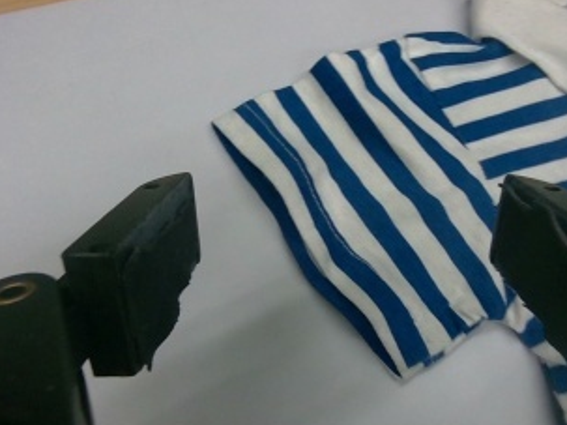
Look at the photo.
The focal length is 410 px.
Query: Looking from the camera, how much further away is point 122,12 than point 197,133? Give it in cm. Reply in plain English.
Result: Close to 2.4 cm.
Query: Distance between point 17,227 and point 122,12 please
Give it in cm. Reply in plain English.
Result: Around 10.5 cm, point to point.
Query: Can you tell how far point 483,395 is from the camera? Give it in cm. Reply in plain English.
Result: Looks like 12.5 cm.
